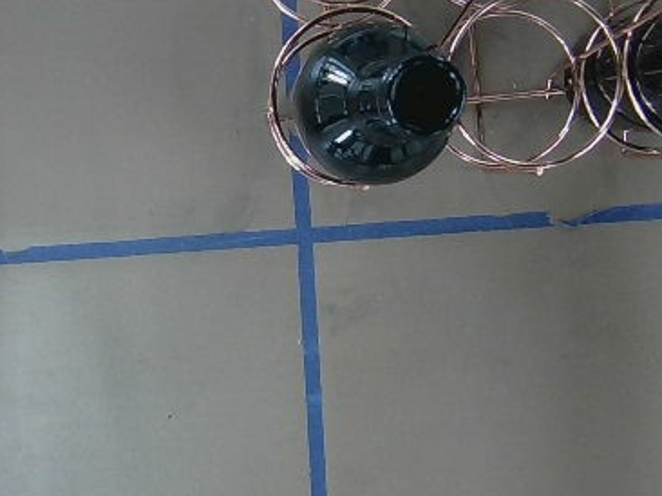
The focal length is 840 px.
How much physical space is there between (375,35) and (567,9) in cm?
21.8

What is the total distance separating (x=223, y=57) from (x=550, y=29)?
0.19 meters

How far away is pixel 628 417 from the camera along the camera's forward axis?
54.6 cm

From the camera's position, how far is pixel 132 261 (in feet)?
1.69

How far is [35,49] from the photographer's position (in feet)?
1.64

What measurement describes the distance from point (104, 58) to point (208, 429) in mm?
240

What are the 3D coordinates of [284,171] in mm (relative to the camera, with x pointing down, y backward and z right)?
(-48, -516, -29)

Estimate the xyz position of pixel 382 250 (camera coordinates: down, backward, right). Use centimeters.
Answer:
(0.2, -52.5, 3.2)

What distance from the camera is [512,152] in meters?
0.53

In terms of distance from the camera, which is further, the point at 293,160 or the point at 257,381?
the point at 257,381

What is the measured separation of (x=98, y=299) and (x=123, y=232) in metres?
0.04

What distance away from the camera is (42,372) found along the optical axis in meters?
0.52

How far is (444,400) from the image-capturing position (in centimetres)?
53.6

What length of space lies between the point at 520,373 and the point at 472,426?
0.04 meters

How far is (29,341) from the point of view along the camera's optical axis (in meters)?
0.51

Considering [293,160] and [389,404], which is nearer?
[293,160]

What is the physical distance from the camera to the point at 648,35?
0.41m

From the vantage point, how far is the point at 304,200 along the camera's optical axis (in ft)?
1.70

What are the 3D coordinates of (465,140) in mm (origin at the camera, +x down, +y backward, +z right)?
(-66, -522, 82)

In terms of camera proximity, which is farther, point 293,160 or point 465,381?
point 465,381

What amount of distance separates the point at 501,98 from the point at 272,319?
0.20 m
